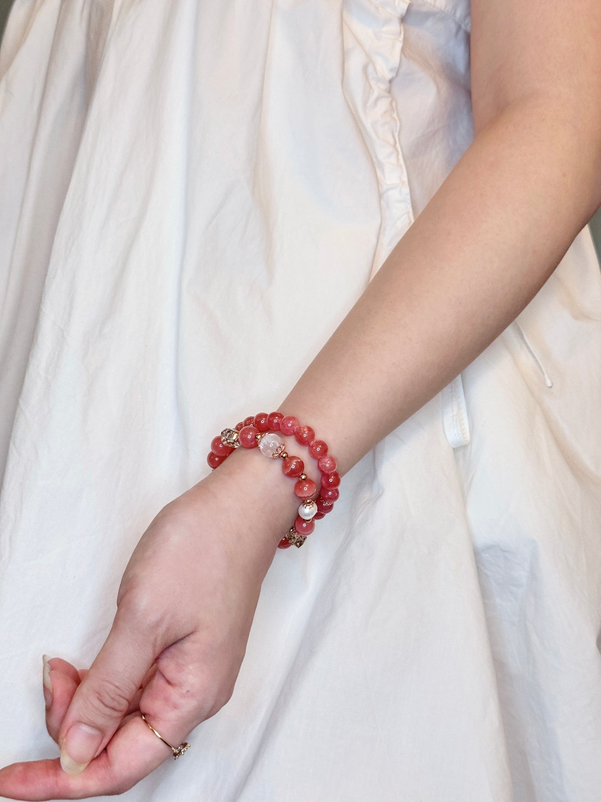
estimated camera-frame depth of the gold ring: 36.5 cm
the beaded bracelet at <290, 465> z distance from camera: 39.7 cm
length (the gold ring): 2.2 cm
